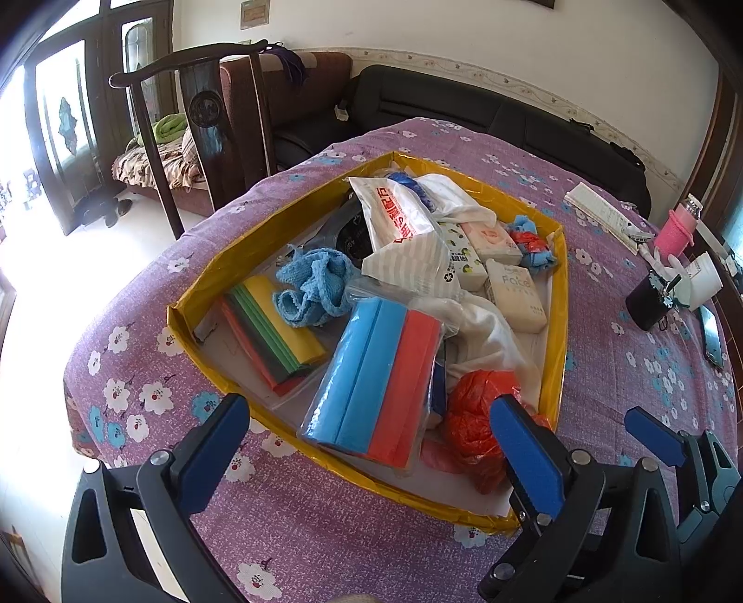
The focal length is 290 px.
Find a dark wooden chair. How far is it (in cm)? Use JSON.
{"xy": [205, 116], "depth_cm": 50.8}
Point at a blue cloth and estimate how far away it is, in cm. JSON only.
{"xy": [316, 283], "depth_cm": 16.0}
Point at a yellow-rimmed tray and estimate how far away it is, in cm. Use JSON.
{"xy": [560, 306], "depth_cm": 19.1}
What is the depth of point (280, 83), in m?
0.945
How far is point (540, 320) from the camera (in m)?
0.198
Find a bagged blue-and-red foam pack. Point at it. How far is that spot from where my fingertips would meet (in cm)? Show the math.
Where the fingertips would meet: pixel (370, 386), depth ≈ 13.1 cm
Bagged blue-and-red foam pack: pixel (376, 376), depth ≈ 12.7 cm
Ahead = object depth − fingertip depth = 12.7 − 13.1 = -0.4 cm
Right of the fingertips ≈ 0.3 cm
Down from the fingertips ≈ -0.6 cm
Total distance = √(ahead² + right² + down²) = √((-0.4)² + 0.3² + (-0.6)²) = 0.8 cm
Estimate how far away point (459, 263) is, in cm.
21.6
